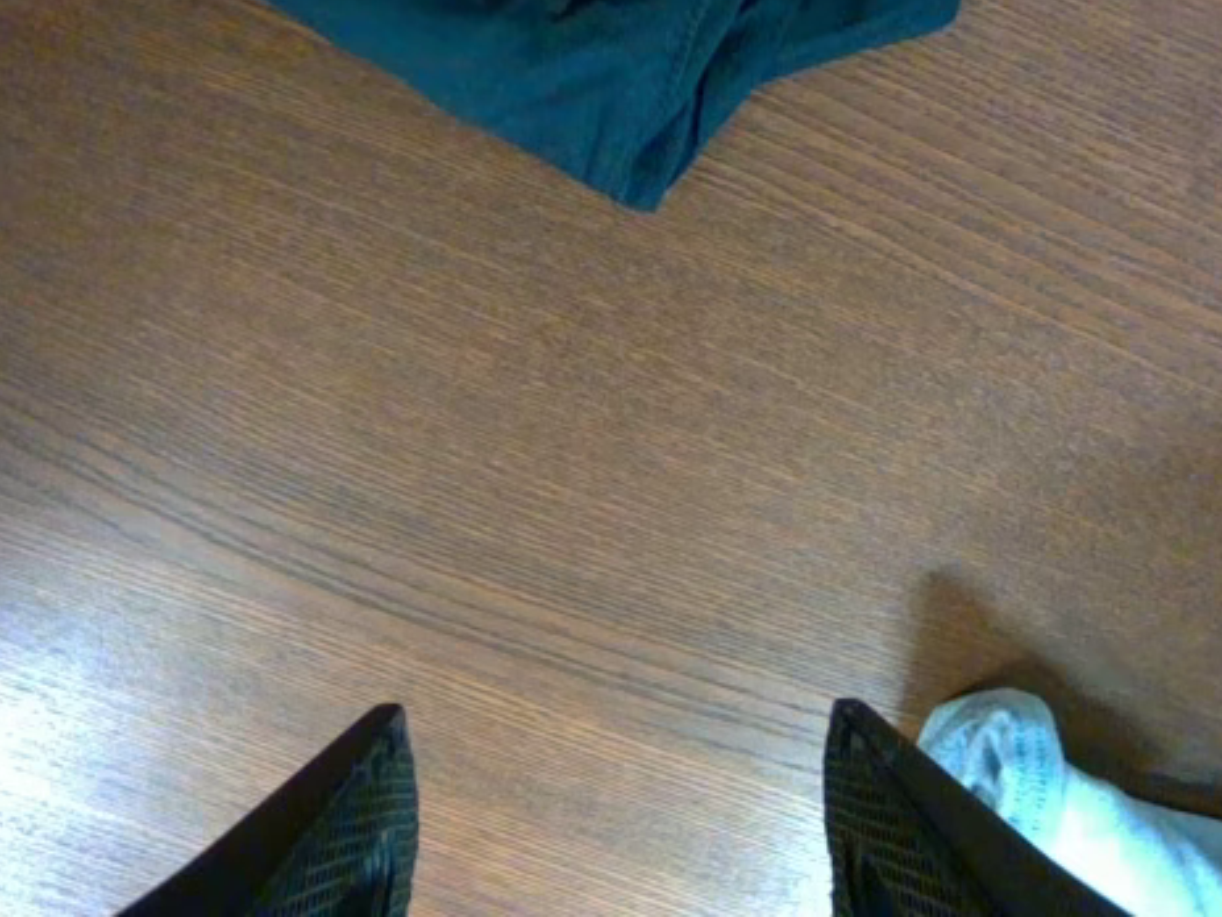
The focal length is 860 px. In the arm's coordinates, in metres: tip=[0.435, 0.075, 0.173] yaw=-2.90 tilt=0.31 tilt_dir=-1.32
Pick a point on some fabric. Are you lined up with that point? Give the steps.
Fabric: at (599, 61)
Where the gripper would land: (627, 467)
Error right in the picture ≈ -0.008 m
Error up in the picture ≈ 0.111 m
Picture right, in the arm's axes = (cos(yaw), sin(yaw)) = (cos(-2.90), sin(-2.90)) = (-0.971, -0.239)
Picture up, in the arm's axes = (-sin(yaw), cos(yaw)) = (0.239, -0.971)
Move = error right × picture right + error up × picture up = -0.008 × (-0.971, -0.239) + 0.111 × (0.239, -0.971) = (0.034, -0.106) m
New position = tip + move = (0.435, 0.075) + (0.034, -0.106) = (0.469, -0.031) m
Distance to move = √(0.034² + (-0.106)²) = 0.111 m
Lined up (within 0.02 m)? 0.111 ≥ 0.02, so no
